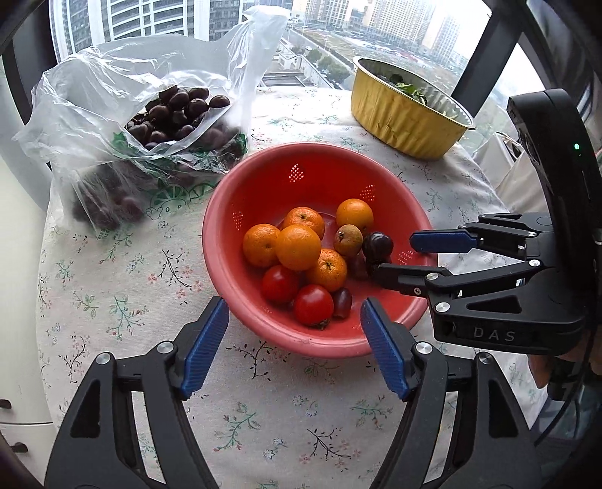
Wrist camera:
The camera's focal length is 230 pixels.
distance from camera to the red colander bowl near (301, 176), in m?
0.234 metres.
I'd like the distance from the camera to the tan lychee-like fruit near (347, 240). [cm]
19.7 centimetres.
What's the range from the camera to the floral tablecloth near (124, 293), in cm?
17.4 centimetres.
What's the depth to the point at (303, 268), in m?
0.179 metres.
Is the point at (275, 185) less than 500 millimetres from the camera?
Yes.
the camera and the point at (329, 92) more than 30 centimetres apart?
Yes.
